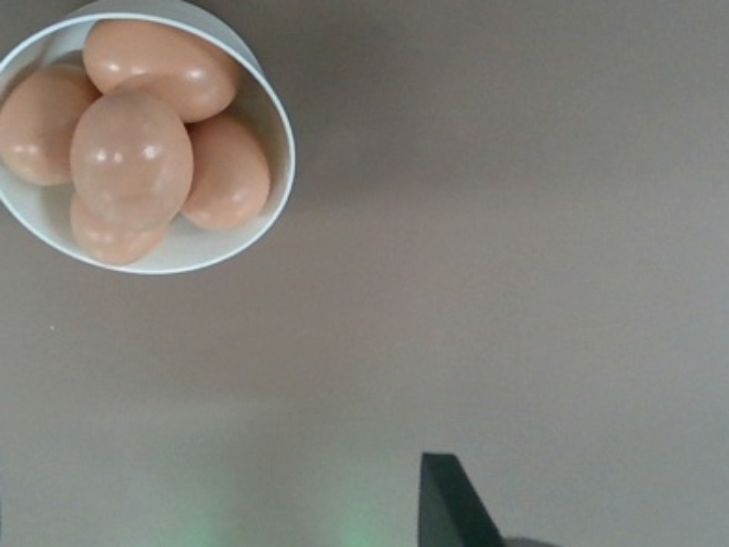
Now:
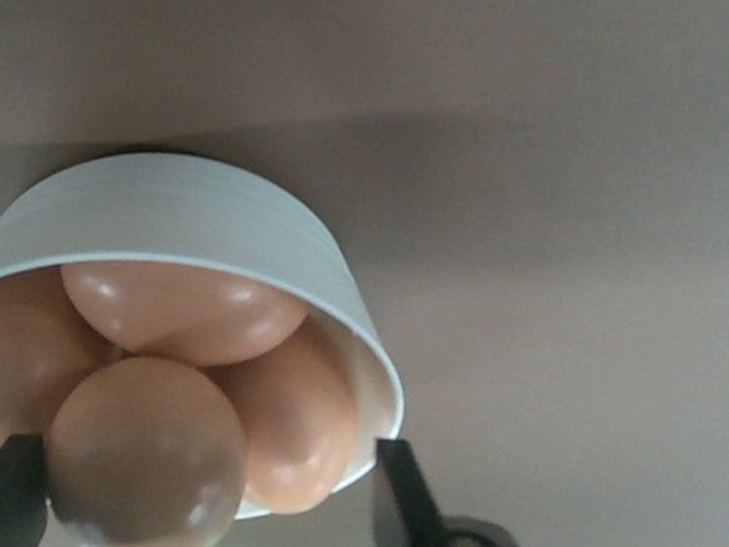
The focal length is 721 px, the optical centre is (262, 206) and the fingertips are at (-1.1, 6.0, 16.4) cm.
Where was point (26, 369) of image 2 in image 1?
[60, 115]
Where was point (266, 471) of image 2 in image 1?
[206, 200]
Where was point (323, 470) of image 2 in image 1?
[243, 204]
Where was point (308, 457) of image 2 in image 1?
[234, 194]
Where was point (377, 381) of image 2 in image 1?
[283, 154]
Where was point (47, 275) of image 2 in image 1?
[73, 67]
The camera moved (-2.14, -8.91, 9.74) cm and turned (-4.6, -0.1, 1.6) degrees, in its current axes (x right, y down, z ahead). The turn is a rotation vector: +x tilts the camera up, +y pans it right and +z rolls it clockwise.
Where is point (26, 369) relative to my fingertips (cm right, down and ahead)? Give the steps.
Same point in image 1: (60, 115)
Lens distortion: small
Without the rotation = (60, 115) rotated by (4.6, 0.1, -1.6) degrees = (55, 61)
Shift in y = 61 − 369 = -308 px
Pixels from centre = 61 − 206 = -145 px
Depth = (focal length × move down − pixels from centre × move ahead) ÷ shift = (721 × (-8.91) − (-145) × 9.74) ÷ (-308) = (-6424.11 − (-1412.3)) ÷ (-308) = -5011.81 ÷ (-308) = 16.3 cm
Right of the camera = (x − centre x) × depth ÷ focal length = (26 − 262) × 16.3 ÷ 721 = -5.3 cm
Down from the camera = (y − centre y) × depth ÷ focal length = (369 − 206) × 16.3 ÷ 721 = 3.7 cm
From the fingertips = (right, down, depth) − fingertips = (-5.3, 3.7, 16.3) − (-1.1, 6.0, 16.4) = (-4.2, -2.3, -0.1) cm
Between the fingers? no
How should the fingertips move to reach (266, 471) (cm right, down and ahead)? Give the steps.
Same point in image 1: (206, 200)
Lens distortion: small
Without the rotation = (206, 200) rotated by (4.6, 0.1, -1.6) degrees = (206, 144)
Shift in y = 144 − 471 = -327 px
Pixels from centre = 144 − 206 = -62 px
Depth = (focal length × move down − pixels from centre × move ahead) ÷ shift = (721 × (-8.91) − (-62) × 9.74) ÷ (-327) = (-6424.11 − (-603.88)) ÷ (-327) = -5820.23 ÷ (-327) = 17.8 cm
Right of the camera = (x − centre x) × depth ÷ focal length = (266 − 262) × 17.8 ÷ 721 = 0.1 cm
Down from the camera = (y − centre y) × depth ÷ focal length = (471 − 206) × 17.8 ÷ 721 = 6.5 cm
From the fingertips = (right, down, depth) − fingertips = (0.1, 6.5, 17.8) − (-1.1, 6.0, 16.4) = (1.2, 0.5, 1.4) cm
Between the fingers? maybe
